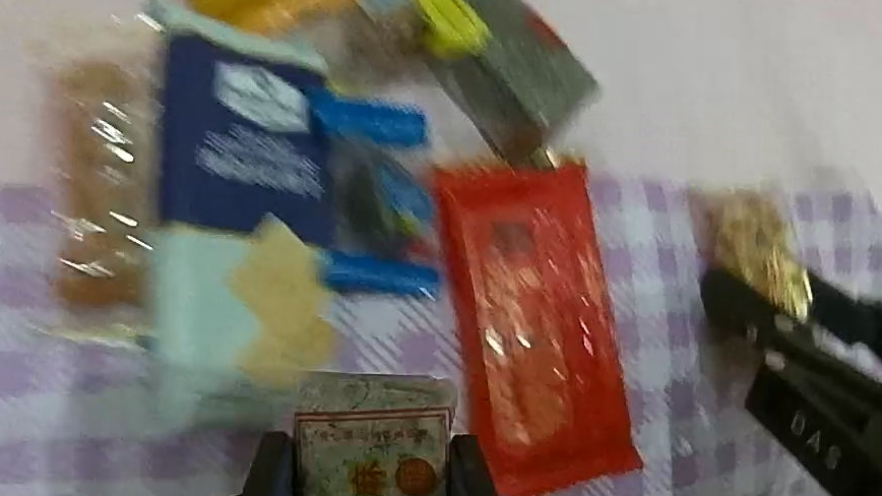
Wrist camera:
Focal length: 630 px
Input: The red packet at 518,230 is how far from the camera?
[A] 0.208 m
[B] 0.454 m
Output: A
